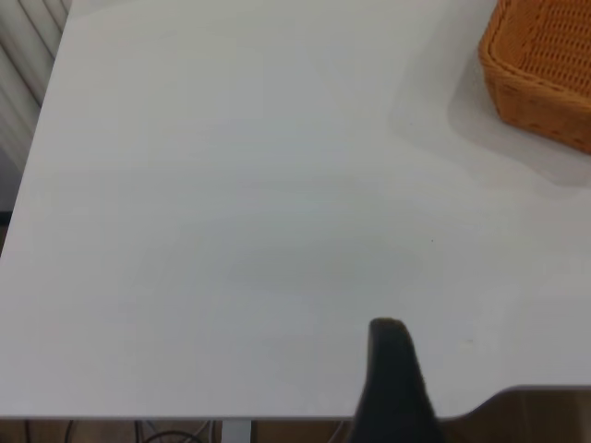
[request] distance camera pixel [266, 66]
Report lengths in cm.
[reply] Estimated at 61.4 centimeters.
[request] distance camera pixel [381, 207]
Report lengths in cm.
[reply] Estimated at 53.1 centimeters.
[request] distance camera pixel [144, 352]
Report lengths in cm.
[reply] Estimated at 47.5 centimeters.
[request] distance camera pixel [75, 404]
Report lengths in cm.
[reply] Estimated at 45.7 centimeters.
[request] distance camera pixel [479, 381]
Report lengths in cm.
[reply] Estimated at 45.6 centimeters.
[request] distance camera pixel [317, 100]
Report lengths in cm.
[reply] Estimated at 59.2 centimeters.
